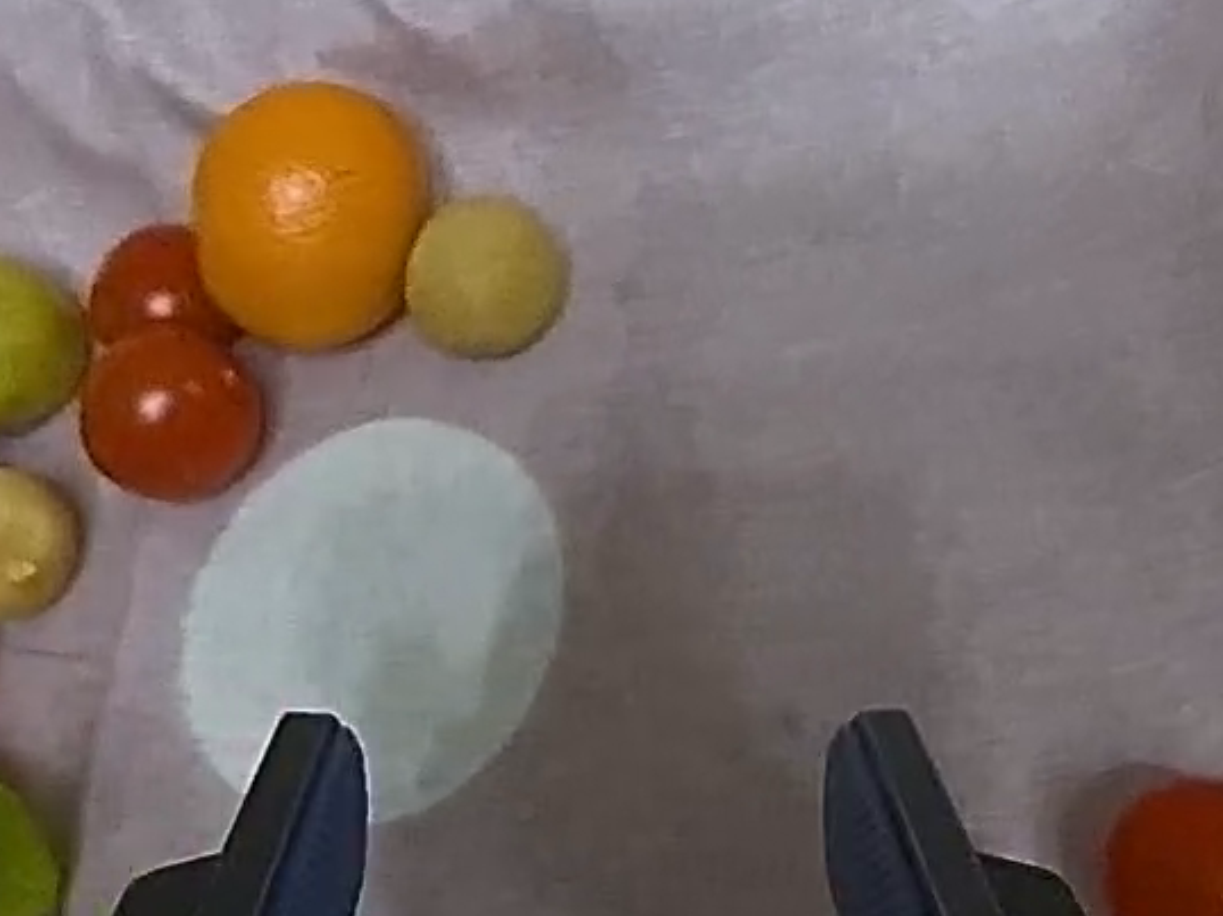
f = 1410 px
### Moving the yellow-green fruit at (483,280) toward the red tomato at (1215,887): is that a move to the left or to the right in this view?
right

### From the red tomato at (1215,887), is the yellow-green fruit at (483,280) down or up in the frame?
up

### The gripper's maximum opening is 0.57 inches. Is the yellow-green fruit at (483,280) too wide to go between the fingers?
yes

